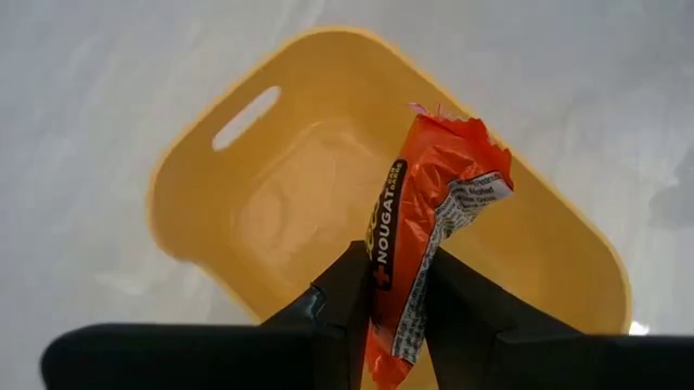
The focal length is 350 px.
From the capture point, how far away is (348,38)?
5.55 inches

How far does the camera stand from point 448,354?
75 mm

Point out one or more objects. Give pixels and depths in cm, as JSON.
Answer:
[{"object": "yellow tray", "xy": [271, 163], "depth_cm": 16.9}, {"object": "orange nougat candy", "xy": [426, 226], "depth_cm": 8.5}]

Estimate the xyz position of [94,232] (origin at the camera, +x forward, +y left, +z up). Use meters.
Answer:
(0.160, 0.117, -0.015)

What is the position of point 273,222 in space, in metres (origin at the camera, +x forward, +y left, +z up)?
(0.164, 0.036, -0.011)

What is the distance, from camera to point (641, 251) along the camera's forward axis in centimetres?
19.1

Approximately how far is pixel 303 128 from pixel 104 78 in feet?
0.336

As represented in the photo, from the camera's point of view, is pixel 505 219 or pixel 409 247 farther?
pixel 505 219

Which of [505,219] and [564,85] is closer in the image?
[505,219]

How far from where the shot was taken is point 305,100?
0.168m

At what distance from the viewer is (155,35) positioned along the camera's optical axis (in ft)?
0.593

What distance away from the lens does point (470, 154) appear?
84mm

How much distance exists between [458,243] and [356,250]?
0.092 meters

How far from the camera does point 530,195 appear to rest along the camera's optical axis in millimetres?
151

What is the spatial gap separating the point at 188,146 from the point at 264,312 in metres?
0.075

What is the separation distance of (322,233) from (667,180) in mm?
203

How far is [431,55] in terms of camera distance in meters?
0.198

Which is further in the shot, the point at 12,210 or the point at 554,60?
the point at 554,60
